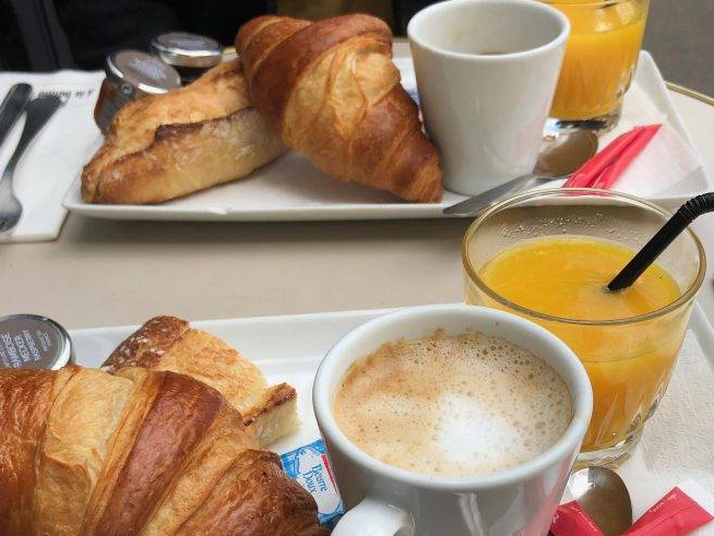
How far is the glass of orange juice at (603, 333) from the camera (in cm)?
31.2
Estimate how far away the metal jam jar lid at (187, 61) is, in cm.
54.3
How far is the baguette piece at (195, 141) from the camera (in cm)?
46.6
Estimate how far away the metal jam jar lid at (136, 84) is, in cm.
50.6
